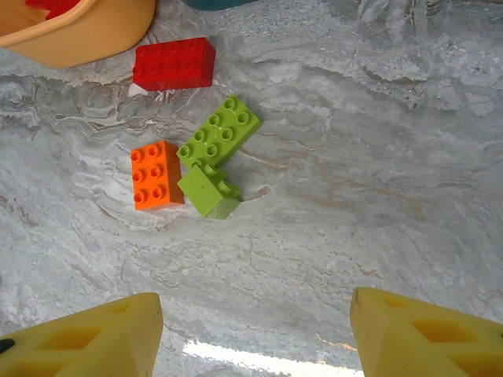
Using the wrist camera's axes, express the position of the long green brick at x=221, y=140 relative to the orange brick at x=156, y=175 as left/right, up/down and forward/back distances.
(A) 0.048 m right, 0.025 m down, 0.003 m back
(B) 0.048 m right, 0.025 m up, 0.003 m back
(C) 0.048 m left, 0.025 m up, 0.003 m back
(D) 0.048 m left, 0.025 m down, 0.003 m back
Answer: B
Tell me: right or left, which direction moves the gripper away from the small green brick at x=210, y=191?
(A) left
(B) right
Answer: B
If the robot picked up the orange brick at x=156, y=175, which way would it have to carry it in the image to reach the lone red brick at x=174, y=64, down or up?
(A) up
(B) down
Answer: A
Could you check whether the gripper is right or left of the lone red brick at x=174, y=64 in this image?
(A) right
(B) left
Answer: A
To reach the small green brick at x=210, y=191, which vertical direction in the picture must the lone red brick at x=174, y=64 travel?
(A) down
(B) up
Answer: A
